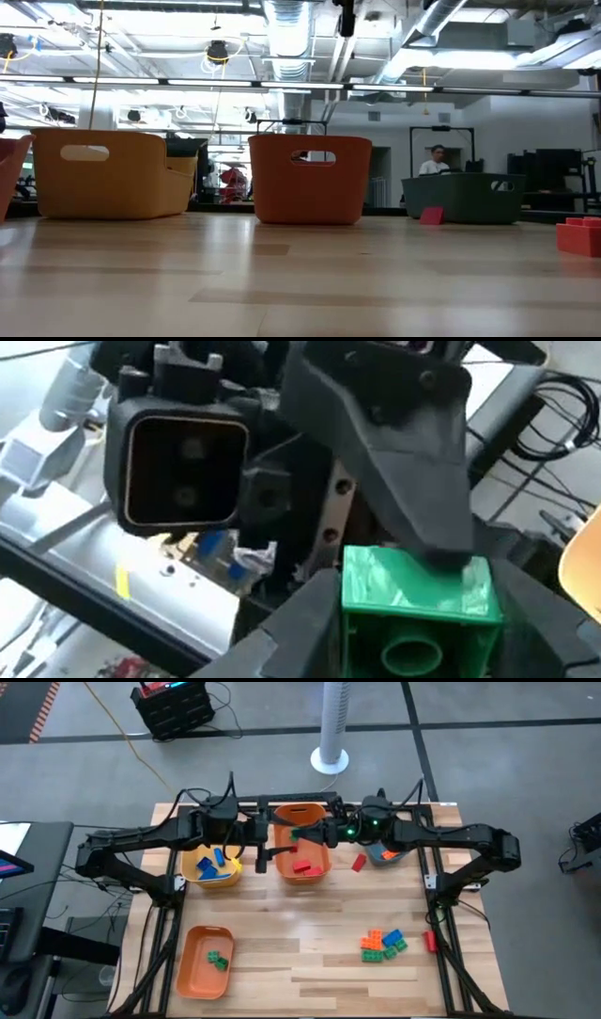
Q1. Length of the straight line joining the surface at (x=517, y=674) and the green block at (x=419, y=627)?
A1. About 0.025m

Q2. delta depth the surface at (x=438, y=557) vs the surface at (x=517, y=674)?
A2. About 0.021m

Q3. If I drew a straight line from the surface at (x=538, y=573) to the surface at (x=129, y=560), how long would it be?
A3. About 4.132m

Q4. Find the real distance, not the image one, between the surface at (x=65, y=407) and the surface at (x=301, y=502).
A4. About 3.692m

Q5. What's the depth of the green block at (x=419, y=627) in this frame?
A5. About 0.095m

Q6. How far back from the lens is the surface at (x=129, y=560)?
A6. About 4.254m

